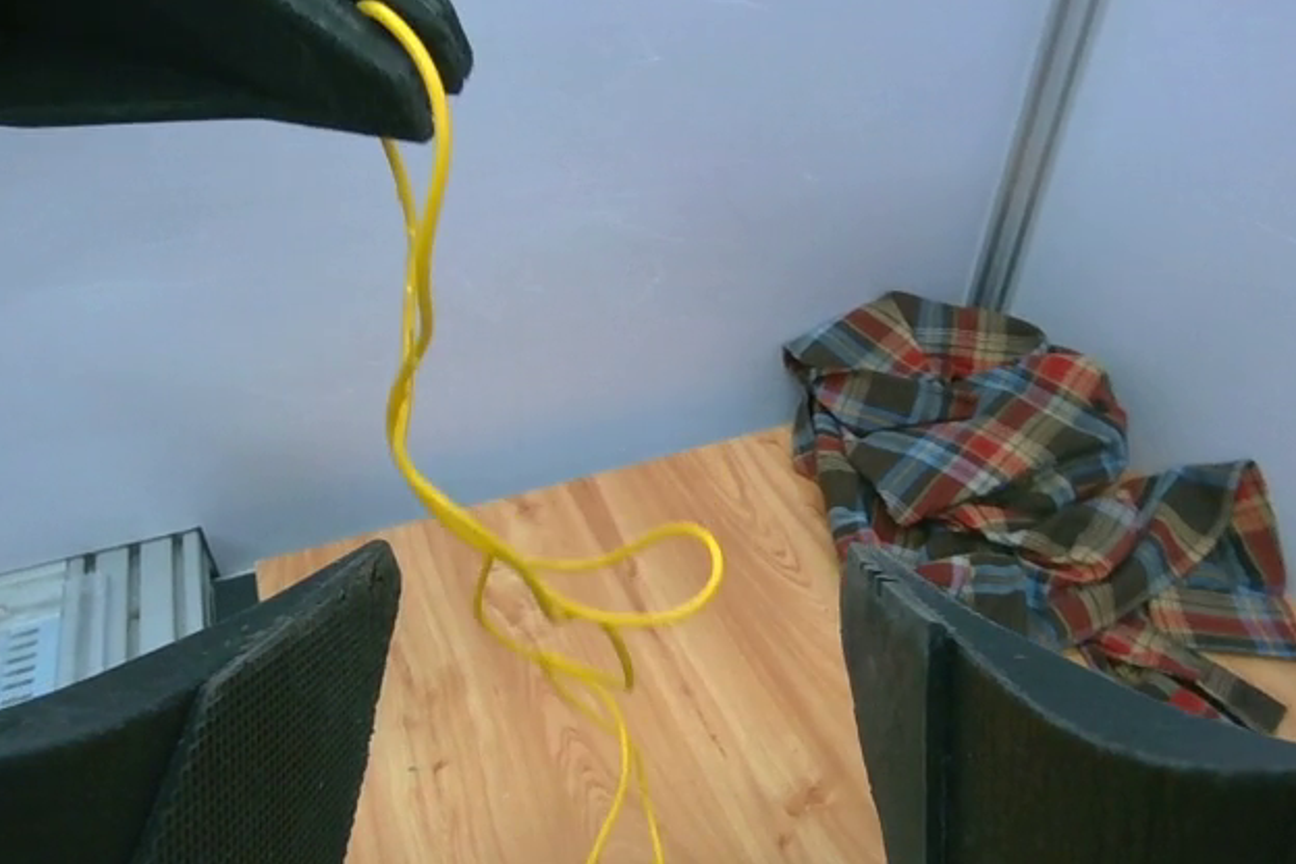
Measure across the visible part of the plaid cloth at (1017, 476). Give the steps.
Physical size ≈ 40.8 cm
Edge pixels: (796, 375), (1281, 597)
Size in pixels = √((1281 − 796)² + (597 − 375)²) = 533 px
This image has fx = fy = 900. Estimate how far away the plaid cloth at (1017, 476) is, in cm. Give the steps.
Depth = focal length × physical size / size in pixels = 900 × 40.8 / 533 = 68.9 cm
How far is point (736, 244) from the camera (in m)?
0.725
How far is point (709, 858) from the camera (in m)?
0.500
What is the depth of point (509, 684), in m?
0.586
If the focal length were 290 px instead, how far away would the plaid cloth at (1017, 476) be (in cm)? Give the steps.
Depth = focal length × physical size / size in pixels = 290 × 40.8 / 533 = 22.2 cm
